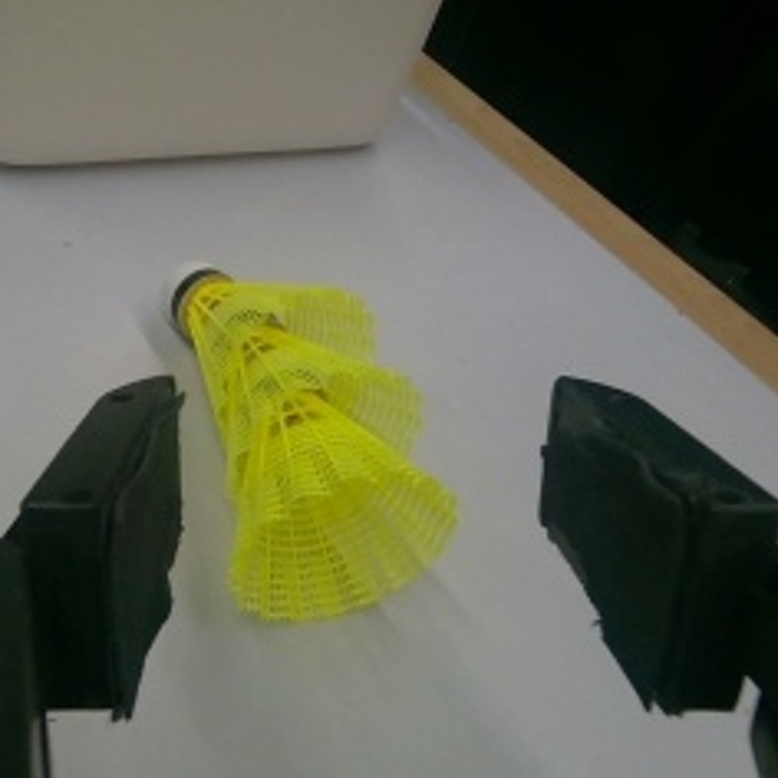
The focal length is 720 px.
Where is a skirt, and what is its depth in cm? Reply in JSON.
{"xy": [321, 466], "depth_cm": 19.2}
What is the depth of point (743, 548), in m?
0.069
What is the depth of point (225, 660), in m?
0.194
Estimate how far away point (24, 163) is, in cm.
31.3
